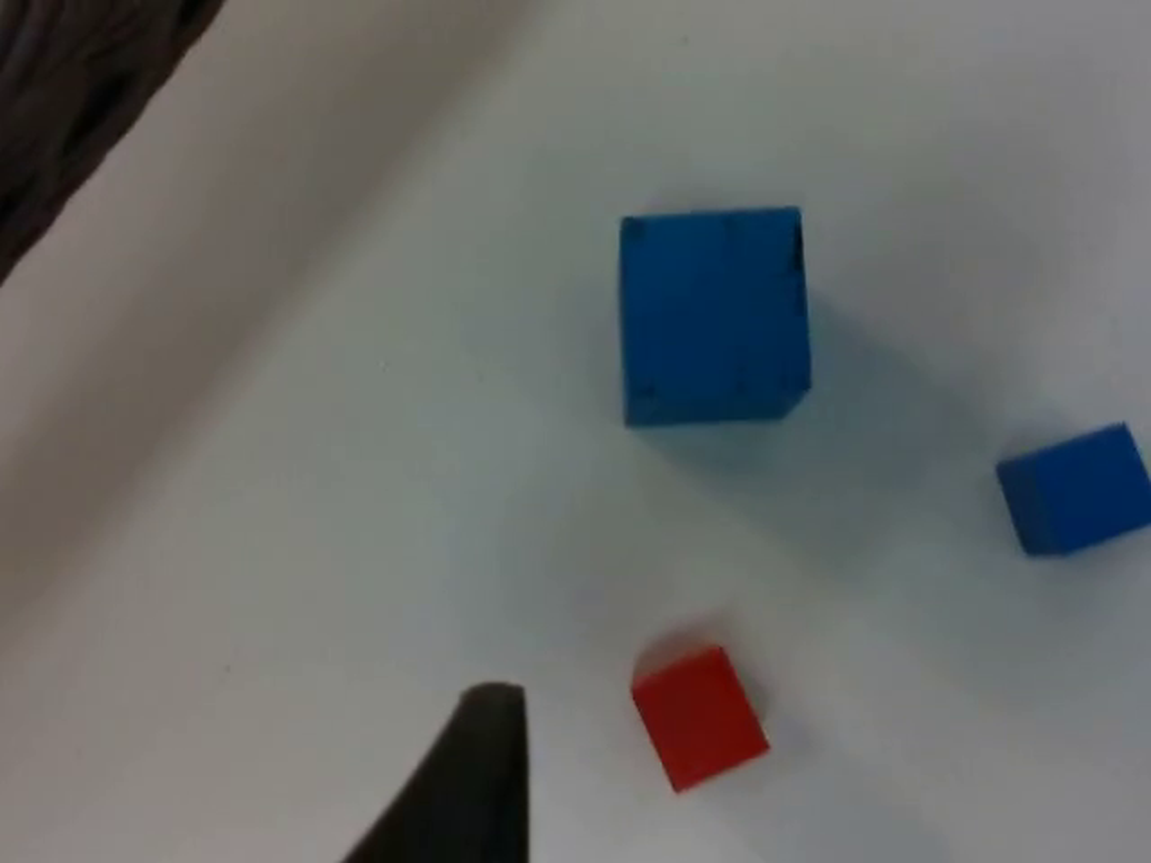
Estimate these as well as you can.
(1) how far away is the small blue block near x=1078, y=488 from the camera in this shot
(in m) Roughly is fine.
Solution: Approximately 0.30 m.
(2) What's the distance to the small red block near x=700, y=718 from the camera position (m)? Roughly is fine.
Solution: Approximately 0.30 m.
(3) How wide is the small red block near x=700, y=718 where the fingers would close on it (m)? Roughly is fine.
Solution: Approximately 0.03 m.
(4) Work out how far the large blue block near x=714, y=315 is from the camera's viewpoint. (in m) Roughly is fine.
Solution: Approximately 0.29 m.
